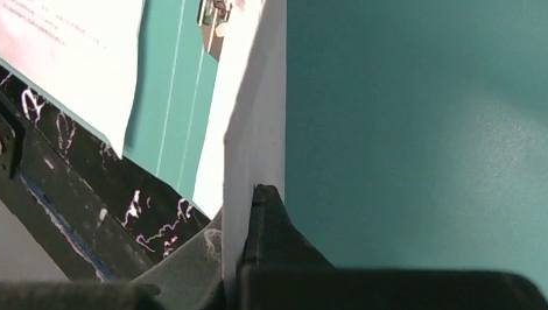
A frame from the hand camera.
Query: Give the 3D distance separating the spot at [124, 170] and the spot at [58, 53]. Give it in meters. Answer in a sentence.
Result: Taking depth into account, the spot at [124, 170] and the spot at [58, 53] are 0.100 meters apart.
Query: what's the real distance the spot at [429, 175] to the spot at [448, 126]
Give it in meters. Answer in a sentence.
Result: The direct distance between the spot at [429, 175] and the spot at [448, 126] works out to 0.026 meters.
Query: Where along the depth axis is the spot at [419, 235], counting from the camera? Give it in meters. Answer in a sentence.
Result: The distance from the camera to the spot at [419, 235] is 0.247 meters.
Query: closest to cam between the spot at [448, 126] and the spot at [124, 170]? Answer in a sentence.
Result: Out of the spot at [448, 126] and the spot at [124, 170], closest to the camera is the spot at [448, 126].
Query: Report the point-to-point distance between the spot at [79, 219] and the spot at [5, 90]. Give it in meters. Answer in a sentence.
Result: The direct distance between the spot at [79, 219] and the spot at [5, 90] works out to 0.132 meters.
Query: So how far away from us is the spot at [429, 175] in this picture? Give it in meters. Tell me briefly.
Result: The spot at [429, 175] sits 0.233 meters from the camera.
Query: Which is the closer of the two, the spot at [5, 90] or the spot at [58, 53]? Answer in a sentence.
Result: For the spot at [5, 90] versus the spot at [58, 53], closer to the camera is the spot at [58, 53].
